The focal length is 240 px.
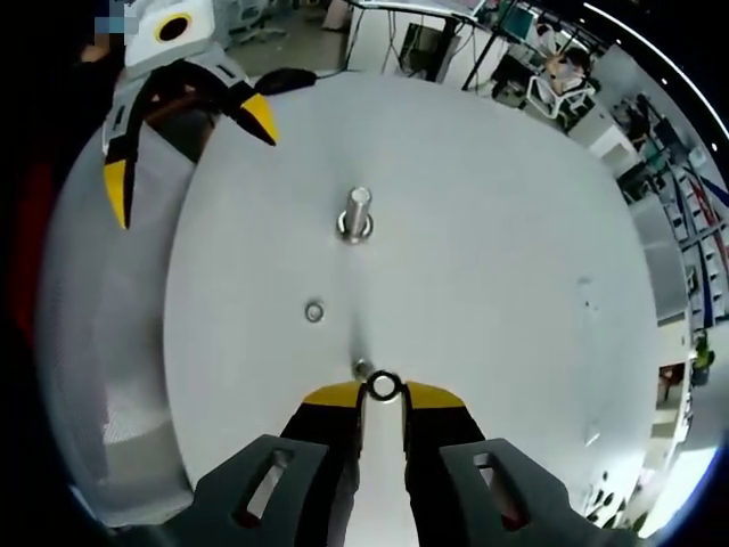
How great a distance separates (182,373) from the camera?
0.569ft

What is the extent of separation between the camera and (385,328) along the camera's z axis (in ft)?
0.729

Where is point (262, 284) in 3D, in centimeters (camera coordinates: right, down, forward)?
(-10.7, 0.6, 21.4)

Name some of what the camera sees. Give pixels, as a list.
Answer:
- small washer [383, 386]

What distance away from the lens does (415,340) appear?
0.224 m

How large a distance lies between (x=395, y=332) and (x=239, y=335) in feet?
0.487

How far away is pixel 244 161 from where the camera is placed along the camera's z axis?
0.822ft

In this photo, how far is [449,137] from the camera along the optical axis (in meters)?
0.319

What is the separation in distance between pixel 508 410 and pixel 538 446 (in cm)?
9.7

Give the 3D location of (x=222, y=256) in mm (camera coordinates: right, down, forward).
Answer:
(-157, -22, 214)

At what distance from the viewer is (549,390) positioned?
23.1 centimetres

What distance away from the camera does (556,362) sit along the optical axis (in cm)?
24.4

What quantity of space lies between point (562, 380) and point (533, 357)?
0.079m

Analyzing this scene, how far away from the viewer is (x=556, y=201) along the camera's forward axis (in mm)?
333

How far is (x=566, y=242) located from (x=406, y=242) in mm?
296

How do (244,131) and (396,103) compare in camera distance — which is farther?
(396,103)

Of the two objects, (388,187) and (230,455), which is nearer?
(230,455)

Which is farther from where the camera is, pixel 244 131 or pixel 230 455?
pixel 244 131
